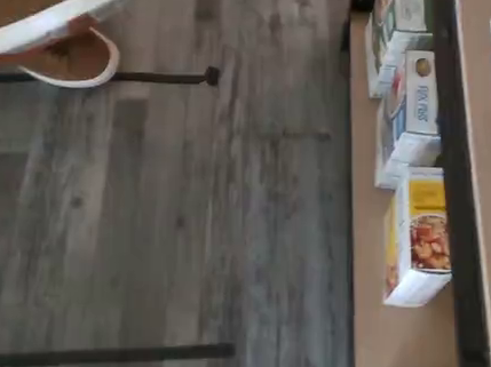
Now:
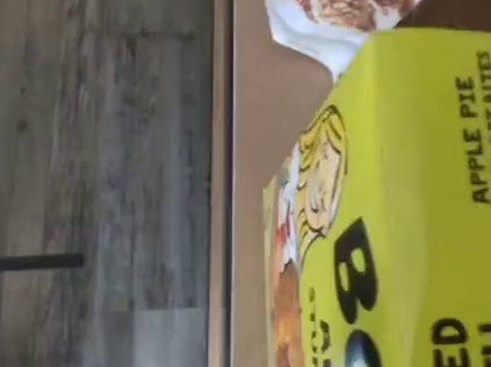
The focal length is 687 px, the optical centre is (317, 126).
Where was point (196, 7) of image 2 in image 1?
[331, 110]
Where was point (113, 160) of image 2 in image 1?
[260, 254]
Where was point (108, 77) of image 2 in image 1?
[254, 175]
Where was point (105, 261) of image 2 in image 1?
[254, 351]
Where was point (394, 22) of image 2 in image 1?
out of view
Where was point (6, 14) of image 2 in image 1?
[166, 120]
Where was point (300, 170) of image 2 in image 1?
out of view
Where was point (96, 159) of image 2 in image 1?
[245, 253]
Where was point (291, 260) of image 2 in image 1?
out of view
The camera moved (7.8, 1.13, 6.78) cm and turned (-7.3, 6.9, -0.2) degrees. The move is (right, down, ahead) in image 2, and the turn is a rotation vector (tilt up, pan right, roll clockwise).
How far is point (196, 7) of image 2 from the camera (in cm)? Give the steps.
Same point in image 1: (331, 110)
Lens distortion: small
Without the rotation = (331, 110) rotated by (7.3, -6.9, 0.2) degrees = (248, 21)
Disparity in x = 248 - 196 = 52 px
Pixels from centre = 248 - 317 = -69 px
Depth = (focal length · move right - pixels from centre · move ahead) / disparity = (687 · 7.8 - (-69) · 6.78) / 52 = (5358.6 - (-467.82)) / 52 = 5826.42 / 52 = 112.0 cm
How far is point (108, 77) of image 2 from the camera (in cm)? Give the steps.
Same point in image 1: (254, 175)
Lens distortion: small
Without the rotation = (254, 175) rotated by (7.3, -6.9, 0.2) degrees = (169, 87)
Disparity in x = 169 - 108 = 61 px
Pixels from centre = 169 - 317 = -148 px
Depth = (focal length · move right - pixels from centre · move ahead) / disparity = (687 · 7.8 - (-148) · 6.78) / 61 = (5358.6 - (-1003.44)) / 61 = 6362.04 / 61 = 104.3 cm
